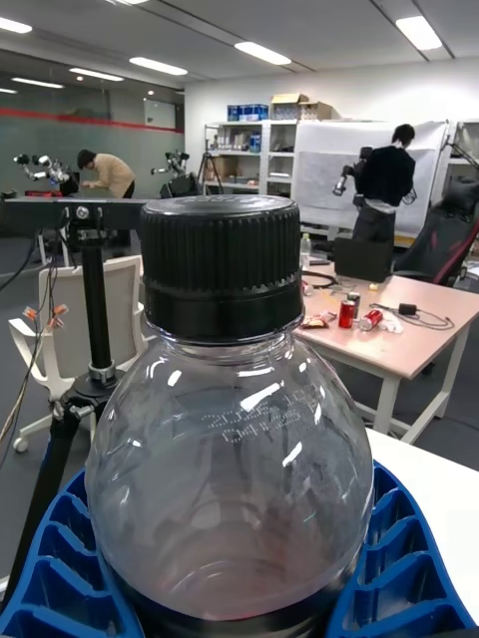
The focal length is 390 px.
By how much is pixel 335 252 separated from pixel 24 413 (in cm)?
193.8

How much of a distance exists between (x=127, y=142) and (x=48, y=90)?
1.417m

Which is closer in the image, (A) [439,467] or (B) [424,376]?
(A) [439,467]

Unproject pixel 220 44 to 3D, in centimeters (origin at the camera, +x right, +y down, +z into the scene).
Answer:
(-24.2, -382.1, 535.8)

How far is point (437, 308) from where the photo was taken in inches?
68.84

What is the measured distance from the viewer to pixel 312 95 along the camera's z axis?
6455mm

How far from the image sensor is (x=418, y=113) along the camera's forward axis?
575.5 centimetres

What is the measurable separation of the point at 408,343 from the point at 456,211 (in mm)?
1635

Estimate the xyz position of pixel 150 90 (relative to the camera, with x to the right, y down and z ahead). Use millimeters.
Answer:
(-1595, -4215, 7095)

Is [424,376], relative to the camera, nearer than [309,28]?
Yes

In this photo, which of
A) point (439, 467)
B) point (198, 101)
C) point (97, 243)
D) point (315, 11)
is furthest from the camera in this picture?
point (198, 101)

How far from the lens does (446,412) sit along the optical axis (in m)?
2.264

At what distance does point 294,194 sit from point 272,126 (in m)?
1.469

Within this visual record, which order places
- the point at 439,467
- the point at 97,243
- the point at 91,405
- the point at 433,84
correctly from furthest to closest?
1. the point at 433,84
2. the point at 439,467
3. the point at 91,405
4. the point at 97,243

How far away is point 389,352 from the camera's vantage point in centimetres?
133.4

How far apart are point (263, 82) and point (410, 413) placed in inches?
257.00

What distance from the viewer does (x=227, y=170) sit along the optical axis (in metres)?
7.450

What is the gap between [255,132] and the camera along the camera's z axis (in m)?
6.858

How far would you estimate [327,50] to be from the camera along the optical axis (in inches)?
212.20

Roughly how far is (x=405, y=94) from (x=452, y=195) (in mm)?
4239

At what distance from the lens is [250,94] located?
6932mm

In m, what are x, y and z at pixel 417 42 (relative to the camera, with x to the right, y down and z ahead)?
(2.254, -3.493, 4.862)
